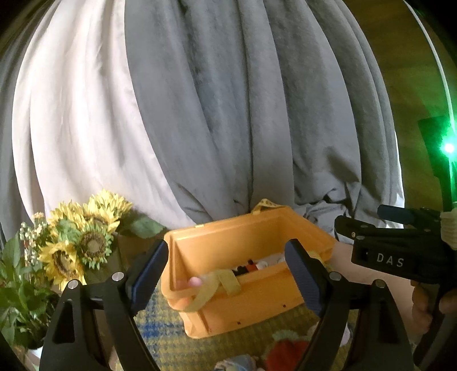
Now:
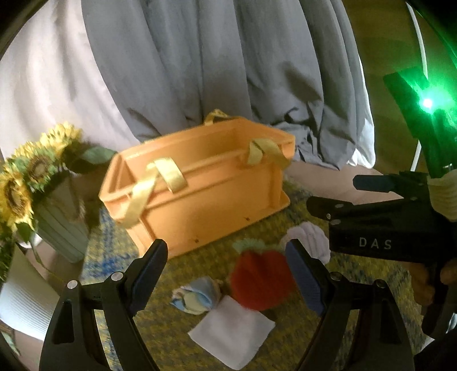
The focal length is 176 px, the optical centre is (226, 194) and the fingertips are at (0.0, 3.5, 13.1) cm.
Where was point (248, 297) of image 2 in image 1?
out of view
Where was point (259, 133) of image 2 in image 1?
[302, 229]
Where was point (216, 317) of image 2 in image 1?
out of view
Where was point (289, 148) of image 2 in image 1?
[328, 254]
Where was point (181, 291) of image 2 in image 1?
[224, 364]
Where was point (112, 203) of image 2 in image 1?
[173, 299]
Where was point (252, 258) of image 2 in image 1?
[286, 346]
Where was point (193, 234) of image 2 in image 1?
[236, 317]
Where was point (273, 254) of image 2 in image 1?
[303, 343]
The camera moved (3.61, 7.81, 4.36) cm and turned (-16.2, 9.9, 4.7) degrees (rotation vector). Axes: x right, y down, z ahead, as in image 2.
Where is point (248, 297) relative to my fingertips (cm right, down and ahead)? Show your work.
Match in image 1: out of view, so can't triangulate
Estimated depth: about 16.0 cm
Right of the camera: about 2.3 cm
Down from the camera: about 10.8 cm
Offset = (right, down, depth) - fingertips = (2.3, 10.8, 16.0) - (0.0, 3.5, 13.1) = (2.3, 7.3, 2.9) cm
Between the fingers? no
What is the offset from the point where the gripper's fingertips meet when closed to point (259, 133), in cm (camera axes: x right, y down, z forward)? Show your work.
Match in image 1: (302, 229)
Lens distortion: too large to triangulate
Estimated depth: about 31.6 cm
Right of the camera: about 6.2 cm
Down from the camera: about -11.5 cm
Offset = (right, down, depth) - fingertips = (6.2, -11.5, 31.6) - (0.0, 3.5, 13.1) = (6.2, -15.0, 18.5) cm
Between the fingers? no
